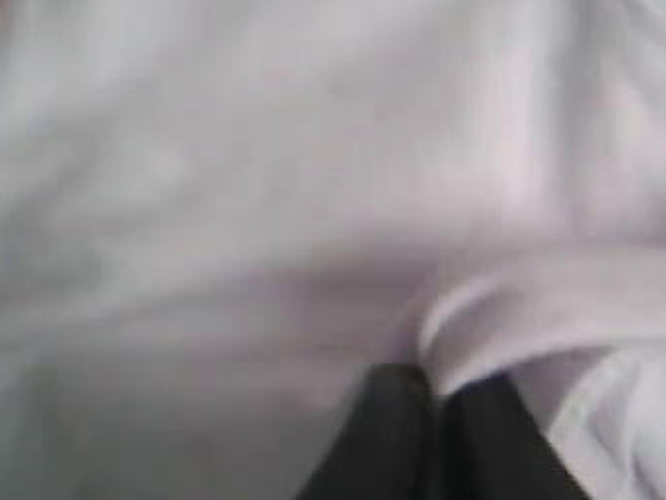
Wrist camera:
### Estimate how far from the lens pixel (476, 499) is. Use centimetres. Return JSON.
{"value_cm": 8.9}

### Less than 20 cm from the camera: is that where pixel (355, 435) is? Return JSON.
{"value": true}

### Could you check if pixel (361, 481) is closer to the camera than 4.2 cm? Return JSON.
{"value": false}

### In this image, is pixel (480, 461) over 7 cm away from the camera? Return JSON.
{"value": true}

